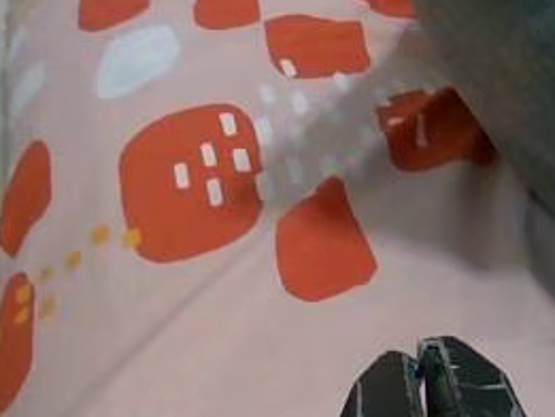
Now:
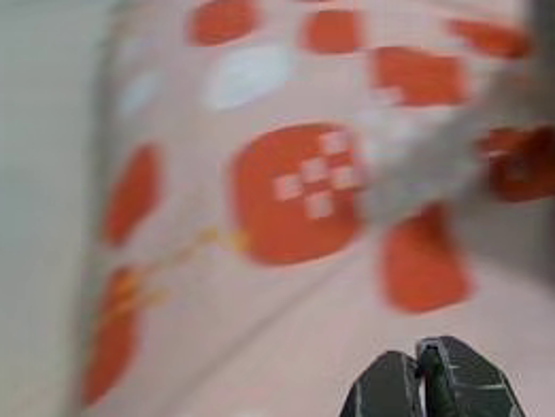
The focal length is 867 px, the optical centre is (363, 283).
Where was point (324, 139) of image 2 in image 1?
[218, 120]
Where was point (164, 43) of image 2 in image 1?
[54, 31]
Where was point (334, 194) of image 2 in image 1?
[230, 179]
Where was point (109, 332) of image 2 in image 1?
[5, 347]
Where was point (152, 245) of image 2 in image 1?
[46, 250]
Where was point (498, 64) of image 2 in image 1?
[398, 26]
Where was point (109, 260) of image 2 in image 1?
[7, 269]
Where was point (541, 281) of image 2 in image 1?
[448, 253]
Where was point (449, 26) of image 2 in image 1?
out of view
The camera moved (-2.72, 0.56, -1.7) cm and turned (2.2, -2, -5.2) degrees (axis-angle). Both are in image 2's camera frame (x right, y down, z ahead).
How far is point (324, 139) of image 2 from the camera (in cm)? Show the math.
Match in image 1: (218, 120)
Lens distortion: small
Without the rotation = (218, 120) rotated by (-2.2, 2, 5.2) degrees = (263, 144)
Disparity in x = 263 - 324 = -61 px
Pixels from centre = 263 - 363 = -100 px
Depth = (focal length * move right - pixels from centre * move ahead) / disparity = (867 * (-2.72) - (-100) * (-1.7)) / (-61) = (-2358.24 - 170) / (-61) = -2528.24 / (-61) = 41.4 cm
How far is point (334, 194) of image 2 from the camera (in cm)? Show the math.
Match in image 1: (230, 179)
Lens distortion: small
Without the rotation = (230, 179) rotated by (-2.2, 2, 5.2) degrees = (270, 203)
Disparity in x = 270 - 334 = -64 px
Pixels from centre = 270 - 363 = -93 px
Depth = (focal length * move right - pixels from centre * move ahead) / disparity = (867 * (-2.72) - (-93) * (-1.7)) / (-64) = (-2358.24 - 158.1) / (-64) = -2516.34 / (-64) = 39.3 cm
